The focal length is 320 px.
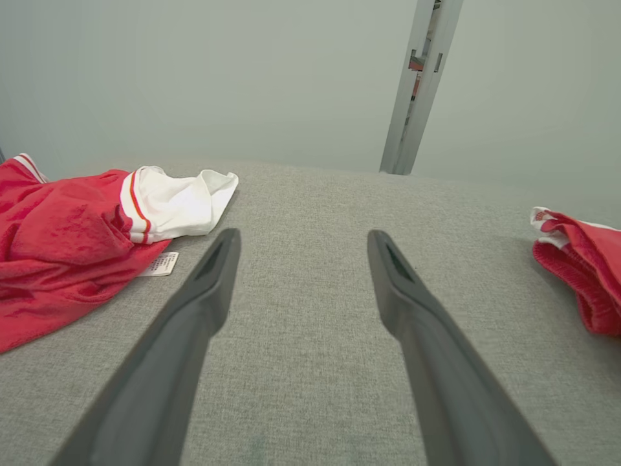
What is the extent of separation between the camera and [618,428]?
0.19 metres

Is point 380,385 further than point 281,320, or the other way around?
point 281,320

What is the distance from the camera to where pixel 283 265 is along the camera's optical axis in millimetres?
260

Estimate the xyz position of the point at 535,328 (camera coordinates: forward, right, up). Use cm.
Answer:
(23.6, 16.2, -6.9)

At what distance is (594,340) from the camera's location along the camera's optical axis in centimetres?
23.2

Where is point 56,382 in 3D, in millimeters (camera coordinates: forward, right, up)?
(172, -147, -88)

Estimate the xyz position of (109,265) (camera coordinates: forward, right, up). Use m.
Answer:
(0.208, -0.138, -0.022)

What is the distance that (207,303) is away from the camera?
0.08 m

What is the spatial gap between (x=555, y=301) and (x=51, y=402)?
0.35 meters

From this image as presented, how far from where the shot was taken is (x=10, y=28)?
0.57 meters

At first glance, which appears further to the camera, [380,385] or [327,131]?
[327,131]

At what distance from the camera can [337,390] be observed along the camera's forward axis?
7.38 inches

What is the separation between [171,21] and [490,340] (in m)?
0.71

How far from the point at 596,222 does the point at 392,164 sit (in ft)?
1.41

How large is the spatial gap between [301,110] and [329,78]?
8.7 centimetres

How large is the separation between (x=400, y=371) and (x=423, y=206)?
215mm

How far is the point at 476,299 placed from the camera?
25.2 centimetres

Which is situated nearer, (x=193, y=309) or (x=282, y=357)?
(x=193, y=309)

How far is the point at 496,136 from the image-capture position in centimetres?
70.9

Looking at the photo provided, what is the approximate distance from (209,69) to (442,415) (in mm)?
717

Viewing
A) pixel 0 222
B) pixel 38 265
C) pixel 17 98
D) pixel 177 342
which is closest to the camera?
pixel 177 342

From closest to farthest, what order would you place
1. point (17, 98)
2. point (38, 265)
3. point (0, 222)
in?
point (38, 265) → point (0, 222) → point (17, 98)

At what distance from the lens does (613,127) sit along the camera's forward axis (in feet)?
2.28
